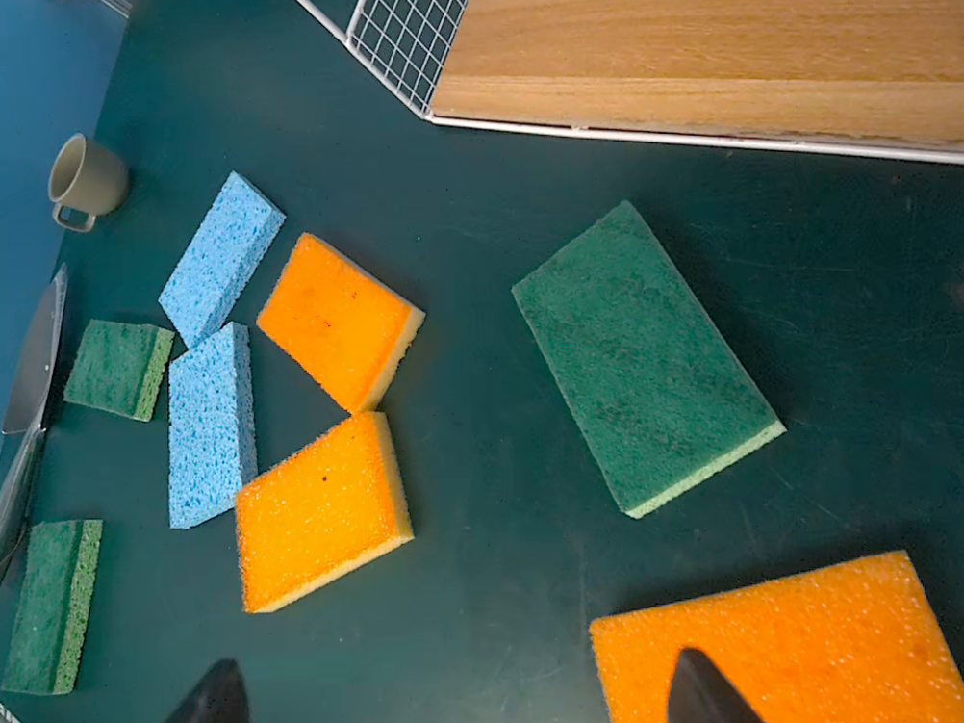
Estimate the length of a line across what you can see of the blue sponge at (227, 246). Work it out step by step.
Actual size ≈ 12.3 cm
Edge pixels: (177, 331), (259, 193)
Size in pixels = √((259 − 177)² + (331 − 193)²) = 161 px
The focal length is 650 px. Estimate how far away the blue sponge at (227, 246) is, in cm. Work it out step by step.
Distance from the camera = focal length × actual size ÷ size in pixels = 650 × 12.3 ÷ 161 = 49.7 cm
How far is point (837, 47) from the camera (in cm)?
27.6
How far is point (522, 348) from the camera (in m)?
0.341
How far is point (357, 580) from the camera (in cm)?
36.6
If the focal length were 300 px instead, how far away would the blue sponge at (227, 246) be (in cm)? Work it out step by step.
Distance from the camera = focal length × actual size ÷ size in pixels = 300 × 12.3 ÷ 161 = 22.9 cm
